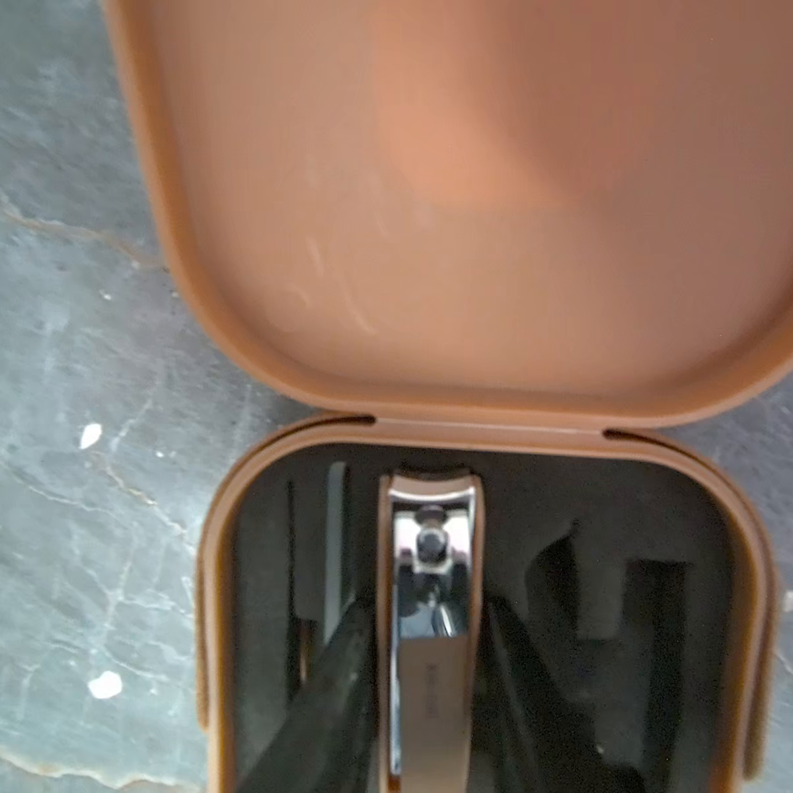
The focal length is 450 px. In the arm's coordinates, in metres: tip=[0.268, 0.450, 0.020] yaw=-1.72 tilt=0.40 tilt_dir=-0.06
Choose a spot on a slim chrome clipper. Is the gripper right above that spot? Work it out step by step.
Slim chrome clipper: pixel (431, 510)
Going straight down, the gripper lands at: (435, 639)
Gap right in the image ≈ -0.001 m
Gap up in the image ≈ 0.030 m
Image right, in the arm's axes = (cos(yaw), sin(yaw)) = (cos(-1.72), sin(-1.72)) = (-0.149, -0.989)
Image up, in the arm's axes = (-sin(yaw), cos(yaw)) = (0.989, -0.149)
Move = gap right × image right + gap up × image up = -0.001 × (-0.149, -0.989) + 0.030 × (0.989, -0.149) = (0.030, -0.003) m
Target = tip + move = (0.268, 0.450) + (0.030, -0.003) = (0.298, 0.447) m
Length of the move = √(0.030² + (-0.003)²) = 0.030 m
Lined up (within 0.02 m)? 0.030 ≥ 0.02, so no
